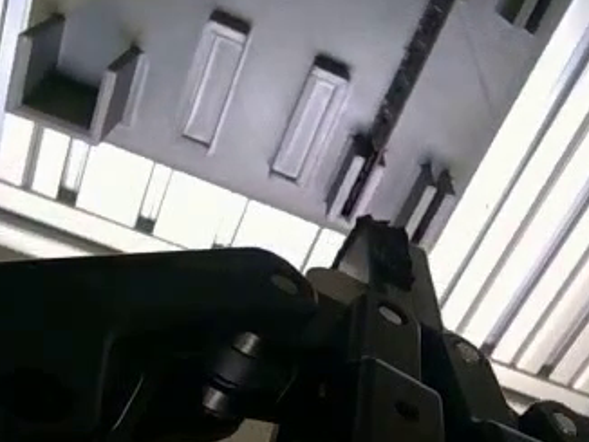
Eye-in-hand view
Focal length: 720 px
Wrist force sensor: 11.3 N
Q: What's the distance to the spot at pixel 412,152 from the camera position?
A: 33.6 cm
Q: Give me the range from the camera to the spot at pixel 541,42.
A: 31.5 cm
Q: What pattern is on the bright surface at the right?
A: It has dark stripes running across a white surface.
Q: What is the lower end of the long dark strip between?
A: It is between two short upright pieces on the grey panel.
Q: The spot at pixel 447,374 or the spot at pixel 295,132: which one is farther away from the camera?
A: the spot at pixel 295,132
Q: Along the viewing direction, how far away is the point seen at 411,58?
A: 31.9 cm
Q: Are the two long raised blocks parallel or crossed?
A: Roughly parallel
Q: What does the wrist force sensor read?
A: The wrist force sensor reads 11.3 N.
